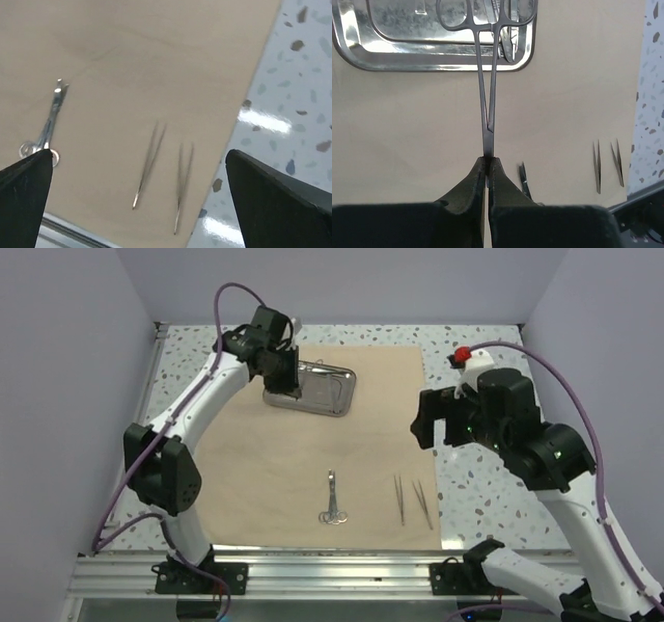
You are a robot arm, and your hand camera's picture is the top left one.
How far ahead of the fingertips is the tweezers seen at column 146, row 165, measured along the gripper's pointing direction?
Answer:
~5.7 in
